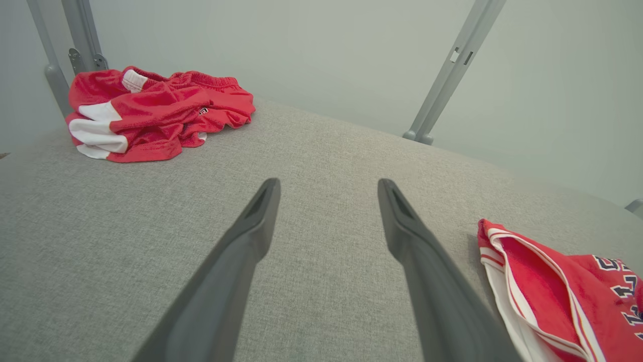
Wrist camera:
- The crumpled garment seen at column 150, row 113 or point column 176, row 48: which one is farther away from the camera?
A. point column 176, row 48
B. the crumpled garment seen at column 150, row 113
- A.
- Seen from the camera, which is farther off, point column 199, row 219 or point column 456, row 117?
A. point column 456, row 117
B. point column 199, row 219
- A.
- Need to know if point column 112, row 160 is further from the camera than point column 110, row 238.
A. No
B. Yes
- B.
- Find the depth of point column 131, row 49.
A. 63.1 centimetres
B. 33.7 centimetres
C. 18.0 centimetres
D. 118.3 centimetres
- A.
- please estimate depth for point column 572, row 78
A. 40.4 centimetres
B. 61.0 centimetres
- B.
